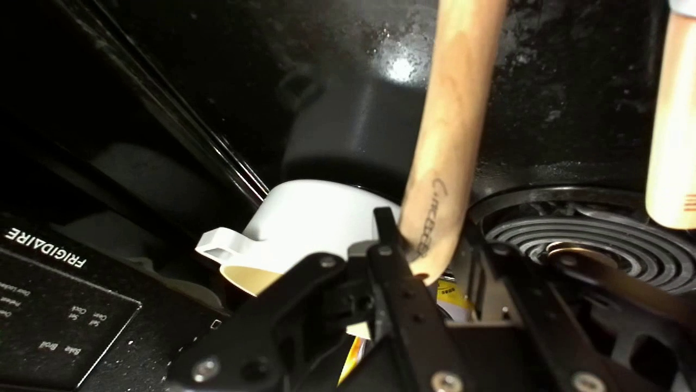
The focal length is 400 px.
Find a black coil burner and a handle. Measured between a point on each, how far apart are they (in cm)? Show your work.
Black coil burner: pixel (590, 219), depth ≈ 32.7 cm
Handle: pixel (470, 18), depth ≈ 12.9 cm
Gap in the image plane ≈ 17.5 cm
Depth gap = 32.7 − 12.9 = 19.8 cm
Total distance = √(gap in the image plane² + depth gap²) = √(17.5² + 19.8²) = 26.4 cm
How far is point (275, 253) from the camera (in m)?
0.361
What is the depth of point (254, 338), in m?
0.089
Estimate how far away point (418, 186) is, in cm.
14.6
